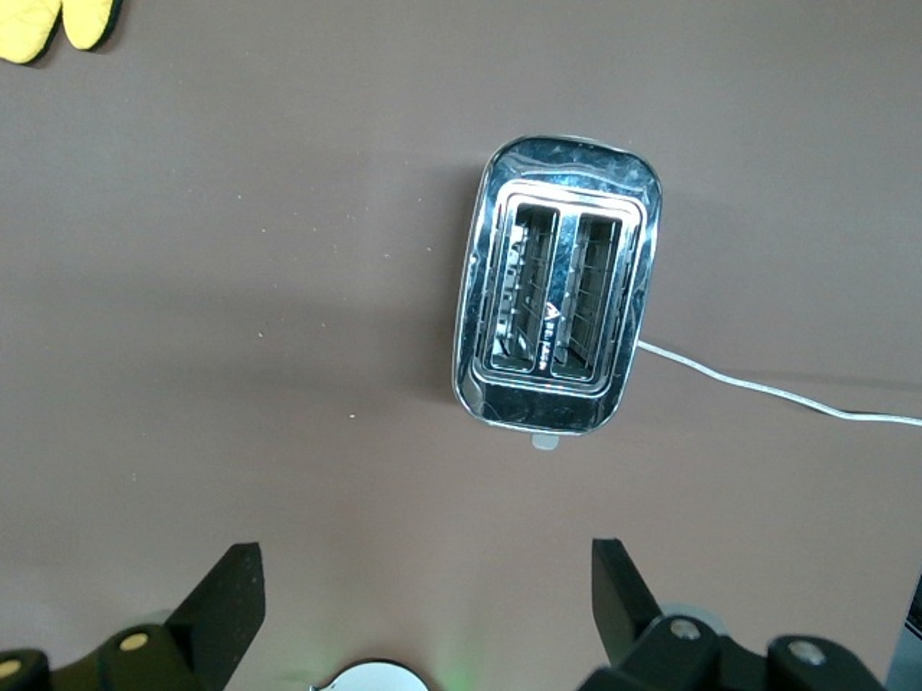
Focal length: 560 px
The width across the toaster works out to 15.1 cm.
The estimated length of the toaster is 24.1 cm.
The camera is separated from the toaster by 45.6 cm.
